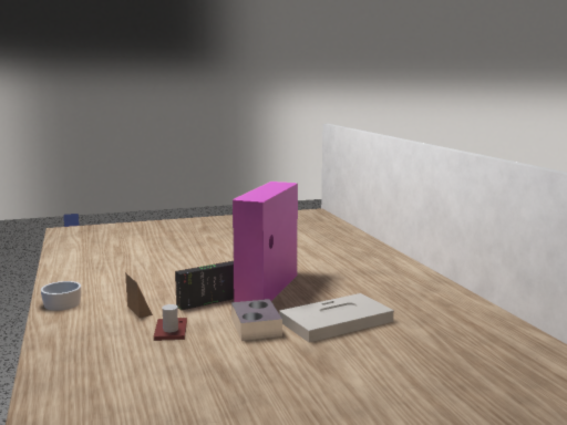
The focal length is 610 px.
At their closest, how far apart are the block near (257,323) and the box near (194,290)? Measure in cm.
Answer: 9
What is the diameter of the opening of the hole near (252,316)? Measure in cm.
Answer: 4
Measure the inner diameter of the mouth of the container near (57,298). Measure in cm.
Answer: 7
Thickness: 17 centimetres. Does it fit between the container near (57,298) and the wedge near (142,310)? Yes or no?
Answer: No
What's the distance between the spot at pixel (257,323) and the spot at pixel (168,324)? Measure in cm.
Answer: 15
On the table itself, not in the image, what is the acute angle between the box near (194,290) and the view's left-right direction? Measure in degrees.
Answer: 32
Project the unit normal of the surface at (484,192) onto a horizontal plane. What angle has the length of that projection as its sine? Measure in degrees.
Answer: 90
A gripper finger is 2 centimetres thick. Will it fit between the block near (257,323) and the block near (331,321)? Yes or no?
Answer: No
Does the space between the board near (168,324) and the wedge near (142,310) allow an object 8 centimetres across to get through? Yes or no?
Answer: No
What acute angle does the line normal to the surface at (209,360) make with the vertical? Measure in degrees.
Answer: 0
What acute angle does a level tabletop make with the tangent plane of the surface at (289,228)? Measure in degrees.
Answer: 90
